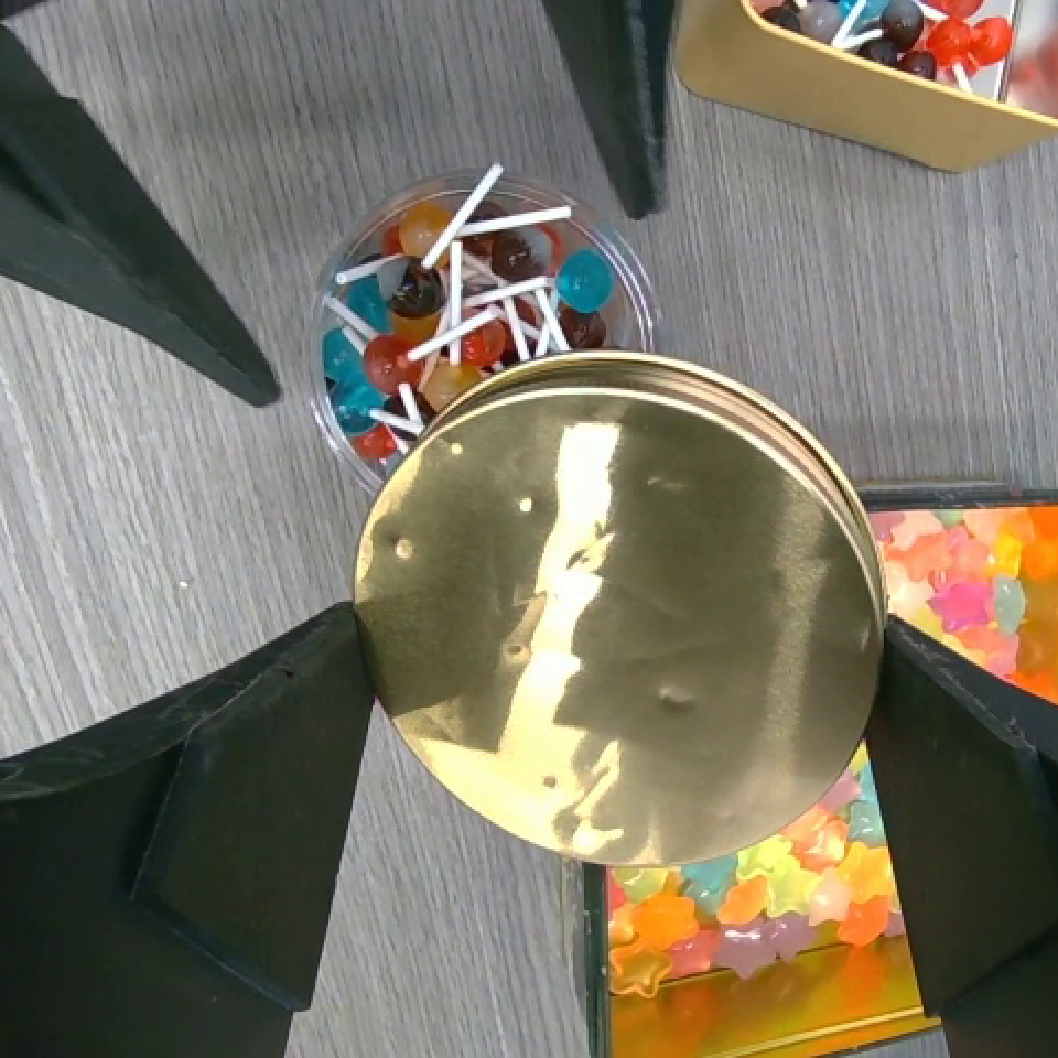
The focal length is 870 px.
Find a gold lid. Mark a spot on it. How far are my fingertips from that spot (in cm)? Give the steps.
Where the fingertips would meet: at (619, 632), depth ≈ 14.9 cm
Gold lid: at (620, 583), depth ≈ 12.5 cm
Ahead = object depth − fingertip depth = 12.5 − 14.9 = -2.4 cm
Right of the fingertips ≈ 0.1 cm
Down from the fingertips ≈ -1.0 cm
Distance = √(ahead² + right² + down²) = √((-2.4)² + 0.1² + (-1.0)²) = 2.6 cm
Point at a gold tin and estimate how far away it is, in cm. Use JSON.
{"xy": [737, 60], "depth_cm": 23.4}
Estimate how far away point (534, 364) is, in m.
0.12
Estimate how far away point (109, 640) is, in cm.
23.5
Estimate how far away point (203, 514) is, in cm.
23.7
